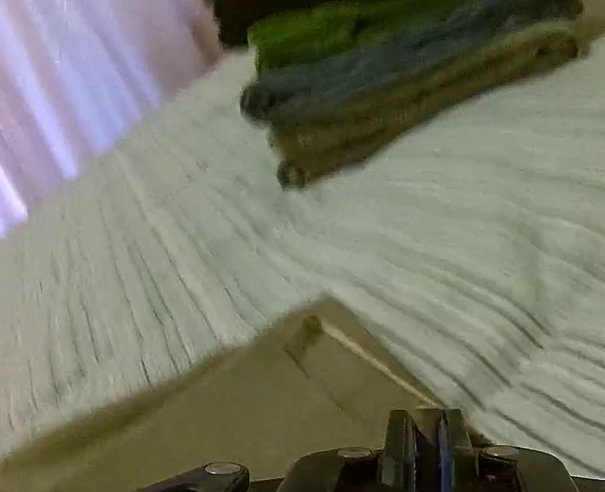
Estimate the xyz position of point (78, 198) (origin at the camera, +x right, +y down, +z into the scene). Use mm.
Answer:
(-410, -87, 1019)

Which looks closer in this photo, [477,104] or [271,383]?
[271,383]

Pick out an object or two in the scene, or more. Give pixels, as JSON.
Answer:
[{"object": "hem", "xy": [363, 351]}]

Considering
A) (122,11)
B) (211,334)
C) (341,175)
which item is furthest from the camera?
(122,11)

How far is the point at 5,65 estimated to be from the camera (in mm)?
1533

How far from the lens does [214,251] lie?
504mm

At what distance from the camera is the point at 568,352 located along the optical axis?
0.198 m

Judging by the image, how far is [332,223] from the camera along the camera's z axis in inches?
16.26

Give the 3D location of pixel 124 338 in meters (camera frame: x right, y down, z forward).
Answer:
(-0.146, 0.072, 0.461)

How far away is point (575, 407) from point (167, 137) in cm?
87.9

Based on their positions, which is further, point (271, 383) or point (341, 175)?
point (341, 175)

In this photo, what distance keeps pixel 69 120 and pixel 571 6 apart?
149.6 centimetres

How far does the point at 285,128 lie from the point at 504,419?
0.378m

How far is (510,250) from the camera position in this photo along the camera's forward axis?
262mm

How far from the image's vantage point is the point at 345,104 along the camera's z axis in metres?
0.492

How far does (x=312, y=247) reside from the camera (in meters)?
0.400

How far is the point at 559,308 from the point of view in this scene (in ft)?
0.716

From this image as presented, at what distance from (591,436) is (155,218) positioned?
57.1 centimetres
